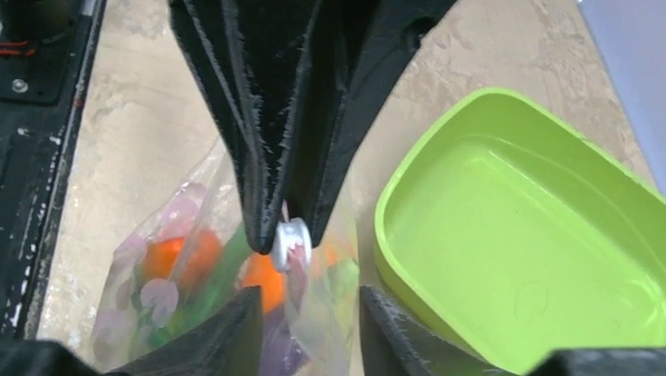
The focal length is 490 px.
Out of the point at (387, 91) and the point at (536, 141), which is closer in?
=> The point at (387, 91)
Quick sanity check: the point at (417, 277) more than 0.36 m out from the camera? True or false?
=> True
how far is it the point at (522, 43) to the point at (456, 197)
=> Around 0.310 m
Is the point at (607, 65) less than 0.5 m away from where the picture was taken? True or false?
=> False
